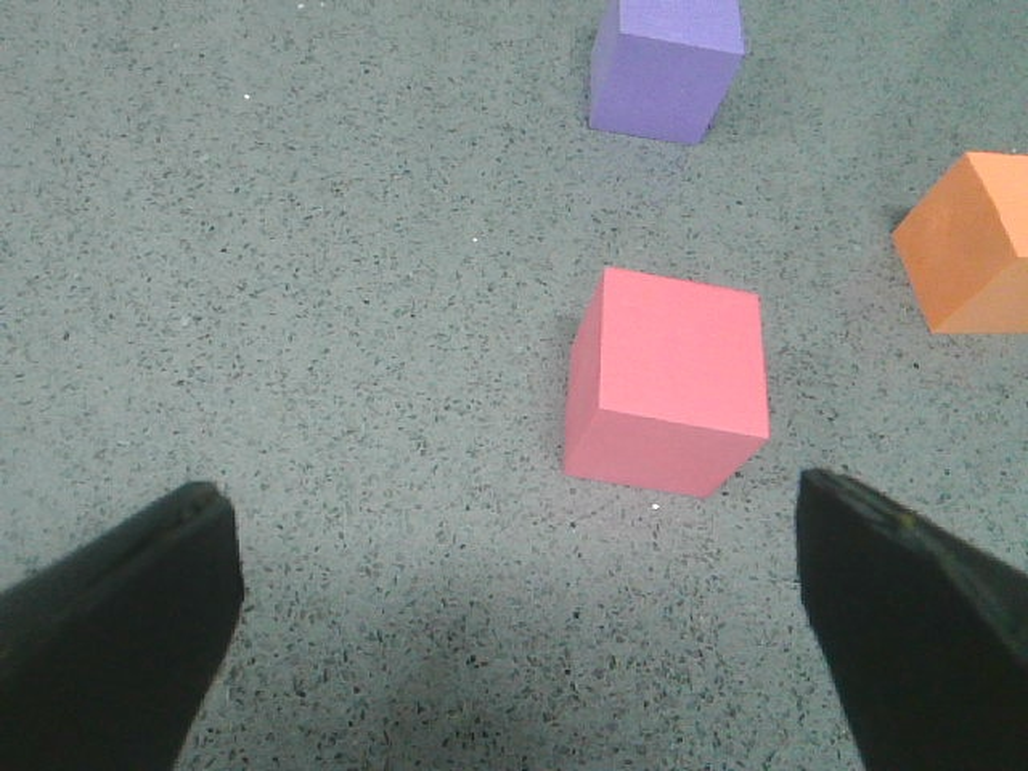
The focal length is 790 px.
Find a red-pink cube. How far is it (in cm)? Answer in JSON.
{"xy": [665, 416], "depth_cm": 26.1}
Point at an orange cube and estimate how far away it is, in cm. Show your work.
Position in the image: (961, 241)
Opposite edges: (960, 159), (960, 331)
Apparent span = 331 − 159 = 172 px
Physical span ≈ 7.9 cm
Distance = focal length × physical span / apparent span = 790 × 7.9 / 172 = 36.3 cm
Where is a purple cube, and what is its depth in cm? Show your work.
Position in the image: (665, 55)
Opposite edges: (591, 68), (736, 72)
Apparent span = √((736 − 591)² + (72 − 68)²) = 145 px
Physical span ≈ 7.3 cm
Distance = focal length × physical span / apparent span = 790 × 7.3 / 145 = 39.8 cm
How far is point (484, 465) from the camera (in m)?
0.306
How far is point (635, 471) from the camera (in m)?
0.297
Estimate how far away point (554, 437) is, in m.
0.317
